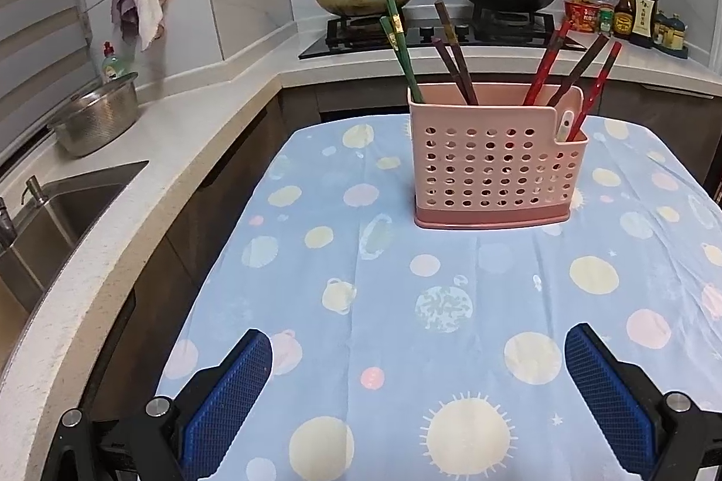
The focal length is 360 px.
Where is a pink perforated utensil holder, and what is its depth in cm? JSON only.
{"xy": [490, 166], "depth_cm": 34.6}
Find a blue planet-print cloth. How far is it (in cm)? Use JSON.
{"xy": [419, 438], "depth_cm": 22.8}
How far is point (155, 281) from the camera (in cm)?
37.2
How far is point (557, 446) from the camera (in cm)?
21.3
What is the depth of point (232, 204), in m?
0.588
